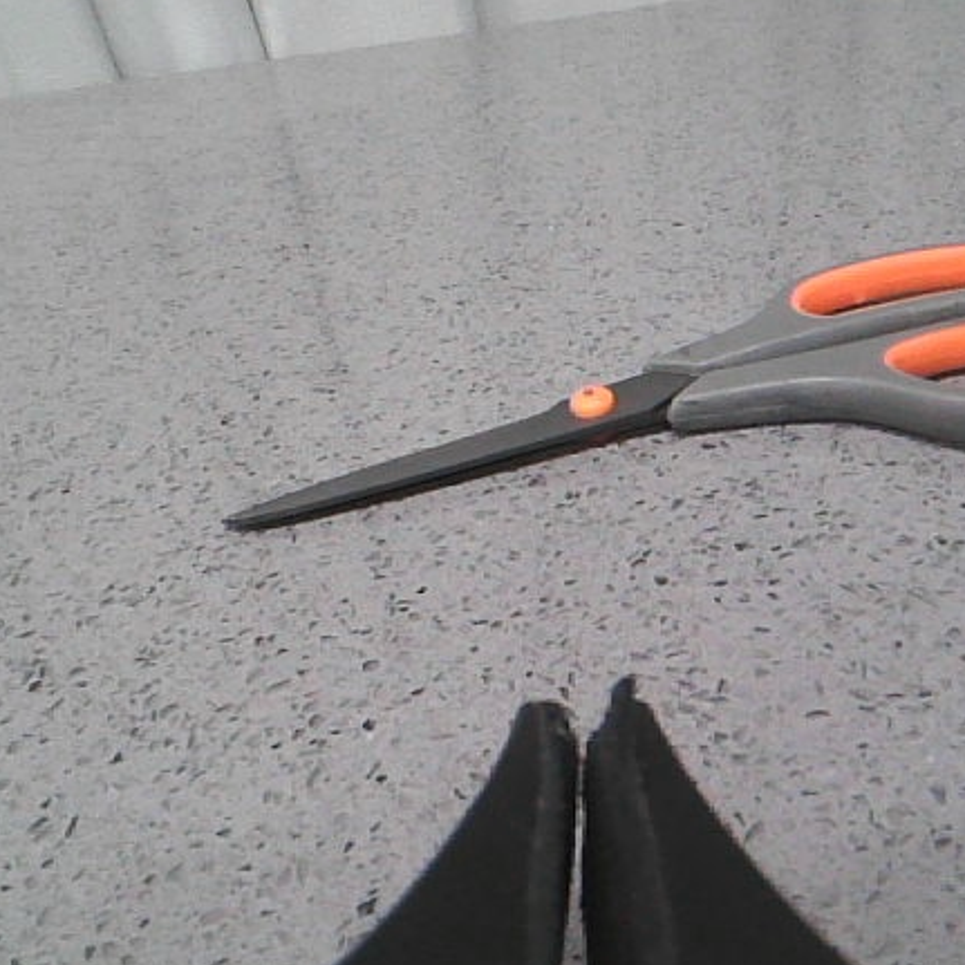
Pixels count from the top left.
move to the scissors near [854, 343] in tool frame - right by 6.3 centimeters; up by 1.1 centimeters; forward by 14.4 centimeters
